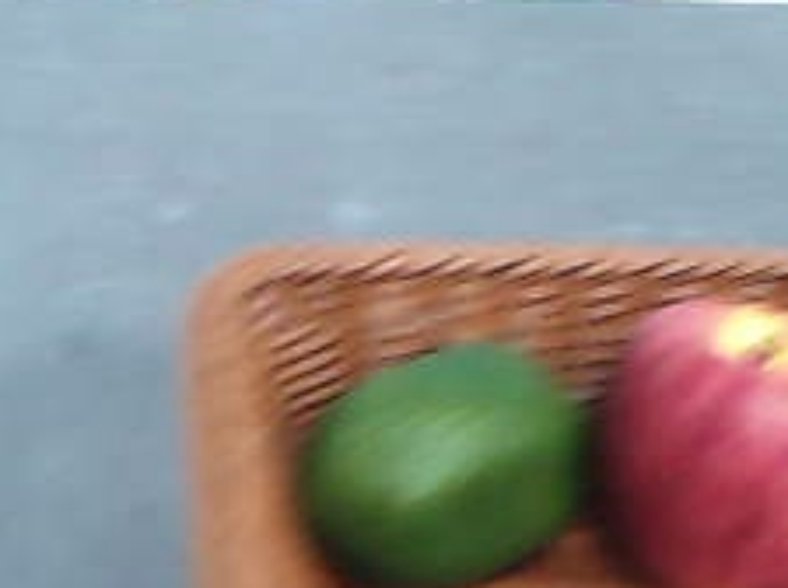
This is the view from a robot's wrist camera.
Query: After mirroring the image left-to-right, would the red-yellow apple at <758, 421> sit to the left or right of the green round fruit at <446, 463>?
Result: Left.
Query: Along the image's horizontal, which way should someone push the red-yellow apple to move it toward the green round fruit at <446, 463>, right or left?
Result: Left.
